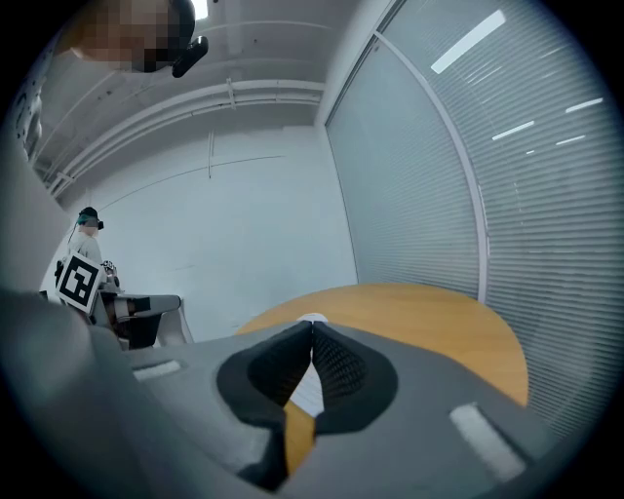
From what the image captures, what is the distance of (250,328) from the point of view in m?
0.565

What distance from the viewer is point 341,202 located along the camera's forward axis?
146.6 cm

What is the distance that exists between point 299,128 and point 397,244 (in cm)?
196.1

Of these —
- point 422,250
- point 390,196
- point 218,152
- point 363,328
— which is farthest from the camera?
point 218,152

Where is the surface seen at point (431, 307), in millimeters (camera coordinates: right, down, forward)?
(444, 218, 444)

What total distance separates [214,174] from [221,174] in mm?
84

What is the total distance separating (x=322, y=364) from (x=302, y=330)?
2.9cm

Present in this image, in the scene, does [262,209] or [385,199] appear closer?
[385,199]

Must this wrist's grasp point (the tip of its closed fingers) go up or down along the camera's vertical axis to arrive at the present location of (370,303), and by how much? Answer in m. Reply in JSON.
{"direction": "down", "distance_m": 0.192}

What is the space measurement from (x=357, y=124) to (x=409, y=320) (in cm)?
137.7

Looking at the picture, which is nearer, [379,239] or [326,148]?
[379,239]

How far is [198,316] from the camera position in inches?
51.66

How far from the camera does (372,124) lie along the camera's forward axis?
0.814m

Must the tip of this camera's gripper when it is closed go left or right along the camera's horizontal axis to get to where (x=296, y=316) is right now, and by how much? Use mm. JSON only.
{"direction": "left", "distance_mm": 67}

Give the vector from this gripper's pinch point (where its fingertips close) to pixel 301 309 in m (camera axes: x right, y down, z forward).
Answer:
(-0.050, 0.245, 0.593)

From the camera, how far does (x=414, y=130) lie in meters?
0.557

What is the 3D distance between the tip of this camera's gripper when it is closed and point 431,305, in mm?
599

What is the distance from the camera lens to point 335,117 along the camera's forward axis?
120.8cm

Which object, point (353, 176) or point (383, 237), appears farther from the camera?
point (353, 176)

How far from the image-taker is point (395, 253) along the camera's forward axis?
92.6 cm

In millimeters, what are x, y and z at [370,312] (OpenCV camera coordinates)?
(232, 252, 542)

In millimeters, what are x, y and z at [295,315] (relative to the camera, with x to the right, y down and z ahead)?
(-80, 307, 649)

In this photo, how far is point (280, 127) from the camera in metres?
1.625

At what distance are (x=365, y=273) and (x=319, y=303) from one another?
2.418ft

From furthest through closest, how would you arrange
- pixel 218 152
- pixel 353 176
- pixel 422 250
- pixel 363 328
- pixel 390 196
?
pixel 218 152 → pixel 353 176 → pixel 390 196 → pixel 422 250 → pixel 363 328

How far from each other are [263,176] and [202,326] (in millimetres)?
1846

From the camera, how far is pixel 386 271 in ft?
3.392
